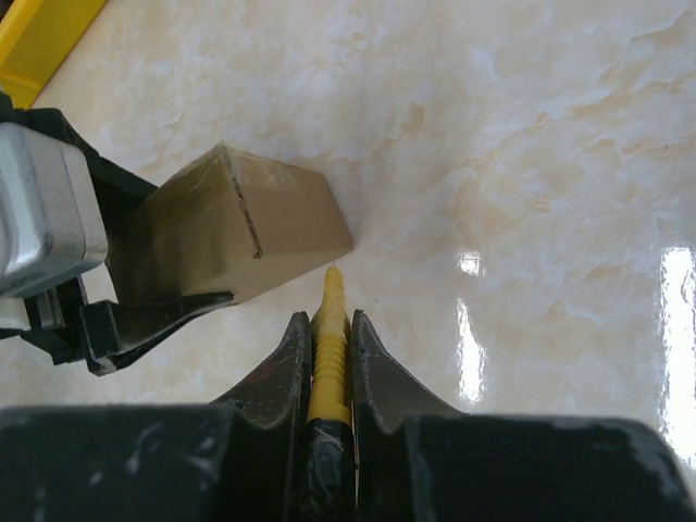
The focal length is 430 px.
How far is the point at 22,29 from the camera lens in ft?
1.23

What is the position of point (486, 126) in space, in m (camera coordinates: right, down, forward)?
(0.085, -0.085, 0.261)

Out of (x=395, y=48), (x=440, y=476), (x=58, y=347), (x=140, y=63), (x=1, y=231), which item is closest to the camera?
(x=440, y=476)

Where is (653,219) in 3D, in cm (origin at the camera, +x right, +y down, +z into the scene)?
(16.3, -2.4, 22.5)

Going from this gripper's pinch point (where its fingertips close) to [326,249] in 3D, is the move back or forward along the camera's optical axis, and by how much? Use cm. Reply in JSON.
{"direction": "forward", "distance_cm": 11.8}

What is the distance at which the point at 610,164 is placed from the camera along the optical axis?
23.3 cm

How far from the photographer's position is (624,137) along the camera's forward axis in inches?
9.05

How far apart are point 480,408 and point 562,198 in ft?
0.45

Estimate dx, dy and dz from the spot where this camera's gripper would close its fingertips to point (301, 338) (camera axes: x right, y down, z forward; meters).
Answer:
(-0.009, 0.000, -0.033)

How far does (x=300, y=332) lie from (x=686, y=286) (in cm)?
21.3

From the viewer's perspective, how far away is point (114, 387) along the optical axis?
0.41 metres

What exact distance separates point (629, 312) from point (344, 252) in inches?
6.78

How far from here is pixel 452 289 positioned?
0.27m

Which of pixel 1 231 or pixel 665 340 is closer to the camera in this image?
pixel 1 231

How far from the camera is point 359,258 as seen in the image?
0.977 feet

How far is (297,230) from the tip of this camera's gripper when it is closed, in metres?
0.11

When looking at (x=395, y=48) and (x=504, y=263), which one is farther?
(x=395, y=48)

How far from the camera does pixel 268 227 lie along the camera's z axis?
22.1 centimetres

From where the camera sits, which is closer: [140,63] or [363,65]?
[363,65]

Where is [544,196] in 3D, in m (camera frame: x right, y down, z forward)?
(0.115, -0.040, 0.247)

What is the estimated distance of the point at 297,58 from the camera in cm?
31.8

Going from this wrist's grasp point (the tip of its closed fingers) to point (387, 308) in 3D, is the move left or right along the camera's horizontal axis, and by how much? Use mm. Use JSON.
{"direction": "right", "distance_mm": 31}

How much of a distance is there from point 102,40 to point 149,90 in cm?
8.8

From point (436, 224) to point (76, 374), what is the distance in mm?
398

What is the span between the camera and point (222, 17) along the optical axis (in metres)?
0.35

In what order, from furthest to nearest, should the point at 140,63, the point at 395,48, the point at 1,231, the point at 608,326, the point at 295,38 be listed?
the point at 140,63, the point at 295,38, the point at 395,48, the point at 608,326, the point at 1,231

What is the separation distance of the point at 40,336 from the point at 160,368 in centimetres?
21.7
